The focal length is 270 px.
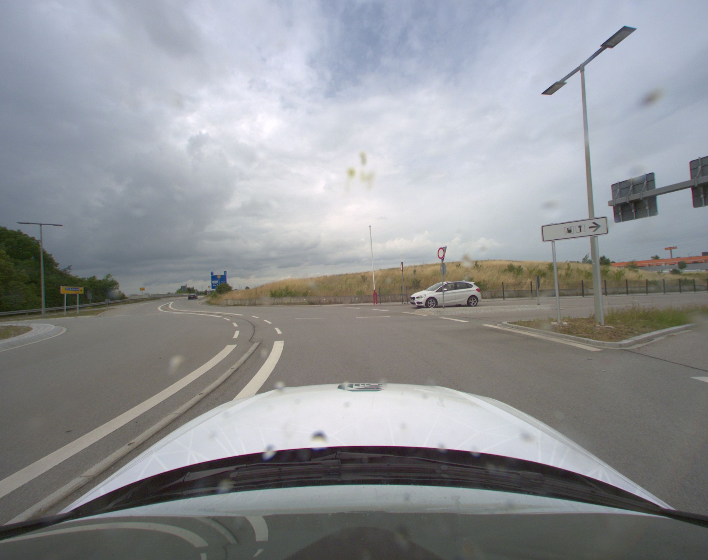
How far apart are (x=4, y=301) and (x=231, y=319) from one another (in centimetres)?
3632

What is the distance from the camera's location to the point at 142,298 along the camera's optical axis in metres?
70.6

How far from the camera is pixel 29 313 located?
1286 inches

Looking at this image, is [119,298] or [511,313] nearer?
[511,313]

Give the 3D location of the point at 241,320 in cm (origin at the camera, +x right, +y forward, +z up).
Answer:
(-557, 1367, -200)

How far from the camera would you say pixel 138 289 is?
61905 millimetres

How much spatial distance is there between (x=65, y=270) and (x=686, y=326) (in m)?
75.2

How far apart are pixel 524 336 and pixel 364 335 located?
167 inches

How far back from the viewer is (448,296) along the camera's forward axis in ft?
52.5

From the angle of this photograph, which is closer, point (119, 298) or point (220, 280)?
point (119, 298)

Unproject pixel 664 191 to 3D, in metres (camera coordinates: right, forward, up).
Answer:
(20.53, 17.93, 5.81)

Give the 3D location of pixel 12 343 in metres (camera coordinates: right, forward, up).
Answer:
(-10.58, 8.58, -1.92)

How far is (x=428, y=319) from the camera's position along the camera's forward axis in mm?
11273

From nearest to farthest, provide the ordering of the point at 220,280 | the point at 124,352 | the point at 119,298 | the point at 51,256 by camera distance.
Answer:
the point at 124,352 → the point at 51,256 → the point at 119,298 → the point at 220,280

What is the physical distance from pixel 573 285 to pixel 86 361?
4408 centimetres

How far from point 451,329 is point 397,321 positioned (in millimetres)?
2683

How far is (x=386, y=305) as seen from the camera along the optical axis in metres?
20.0

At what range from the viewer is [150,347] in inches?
305

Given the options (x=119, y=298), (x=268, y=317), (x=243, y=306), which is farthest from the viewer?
(x=119, y=298)

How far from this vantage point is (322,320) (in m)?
12.2

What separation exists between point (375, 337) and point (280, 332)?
3627 mm

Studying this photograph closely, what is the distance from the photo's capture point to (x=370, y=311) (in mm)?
15715

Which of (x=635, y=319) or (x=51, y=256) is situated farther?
(x=51, y=256)
